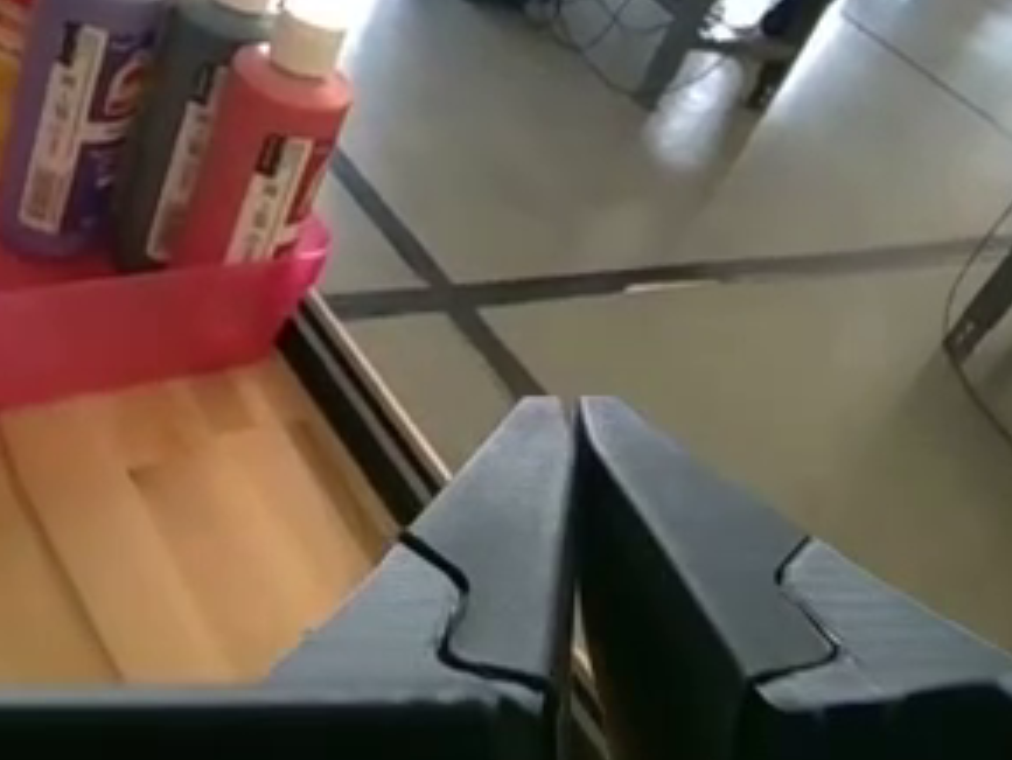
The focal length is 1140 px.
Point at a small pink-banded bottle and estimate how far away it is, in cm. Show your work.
Location: (288, 96)
Endpoints: (232, 259), (312, 20)
Span in the image = √((312 - 232)² + (259 - 20)²) = 252 px
Real span ≈ 10.4 cm
Depth = focal length · real span / span in the image = 1140 · 10.4 / 252 = 47.0 cm
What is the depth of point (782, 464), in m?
2.171
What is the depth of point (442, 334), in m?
2.080
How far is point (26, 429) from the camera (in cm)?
43.4
